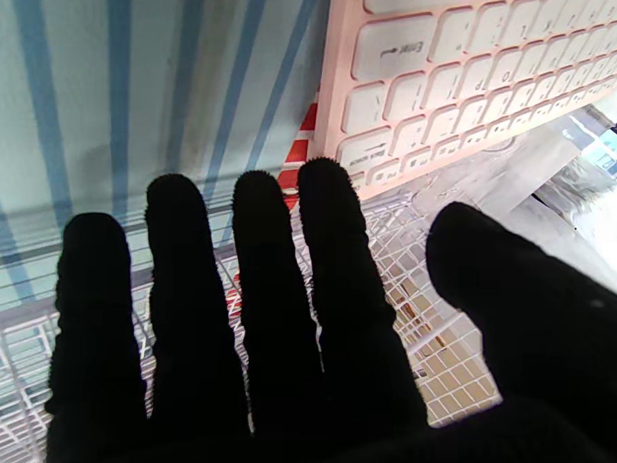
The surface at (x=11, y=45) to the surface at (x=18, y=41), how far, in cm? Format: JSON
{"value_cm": 0.2}
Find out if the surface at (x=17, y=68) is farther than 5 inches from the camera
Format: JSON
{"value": false}
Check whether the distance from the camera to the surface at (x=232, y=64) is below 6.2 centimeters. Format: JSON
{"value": false}
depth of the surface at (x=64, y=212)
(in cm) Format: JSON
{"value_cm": 12.1}
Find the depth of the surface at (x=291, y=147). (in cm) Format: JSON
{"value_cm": 15.8}
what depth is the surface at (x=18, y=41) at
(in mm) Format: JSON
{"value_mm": 80}
